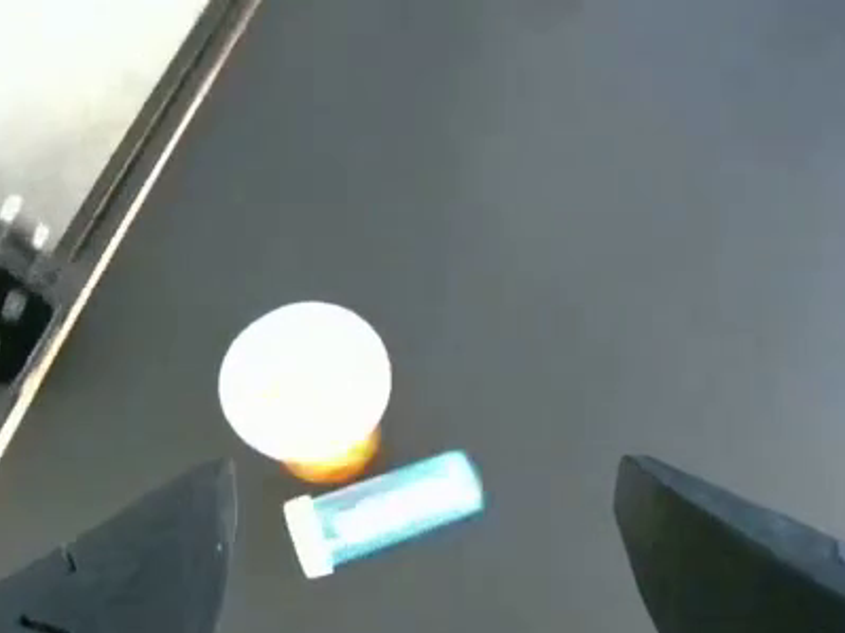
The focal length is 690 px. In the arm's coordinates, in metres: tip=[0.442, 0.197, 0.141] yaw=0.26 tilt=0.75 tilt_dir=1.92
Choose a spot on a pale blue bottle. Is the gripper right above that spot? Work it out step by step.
Pale blue bottle: at (386, 511)
Spot straight below the gripper: (444, 585)
Offset right in the image ~ -0.019 m
Offset up in the image ~ 0.023 m
Image right, in the arm's axes = (cos(yaw), sin(yaw)) = (cos(0.26), sin(0.26)) = (0.966, 0.257)
Image up, in the arm's axes = (-sin(yaw), cos(yaw)) = (-0.257, 0.966)
Move = offset right * image right + offset up * image up = -0.019 * (0.966, 0.257) + 0.023 * (-0.257, 0.966) = (-0.024, 0.017) m
New position = tip + move = (0.442, 0.197) + (-0.024, 0.017) = (0.418, 0.214) m
Length of the move = sqrt((-0.024)**2 + 0.017**2) = 0.029 m
Lined up (within 0.02 m)? 0.029 >= 0.02, so no
